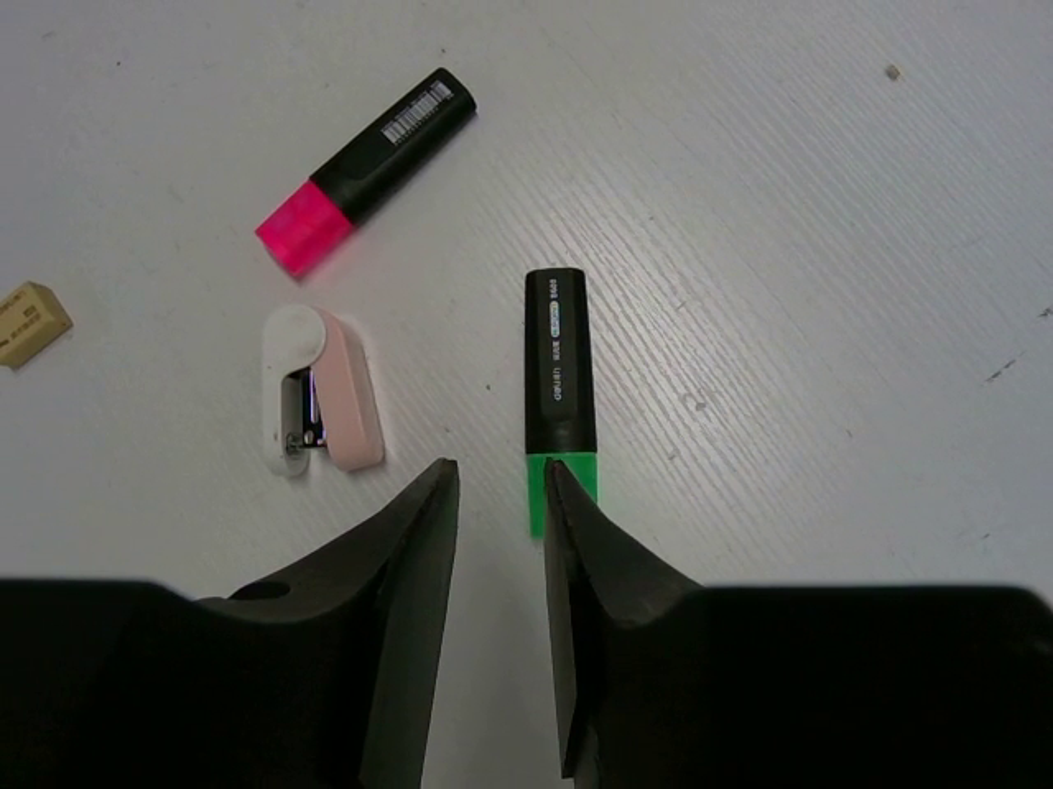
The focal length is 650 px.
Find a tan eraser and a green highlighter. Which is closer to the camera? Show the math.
Tan eraser: pixel (35, 319), depth ≈ 27.3 cm
Green highlighter: pixel (561, 410), depth ≈ 24.5 cm
Depths: 24.5 < 27.3
Closer to the camera: green highlighter
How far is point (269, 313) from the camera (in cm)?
27.6
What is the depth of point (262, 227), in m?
0.27
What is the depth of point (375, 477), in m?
0.27
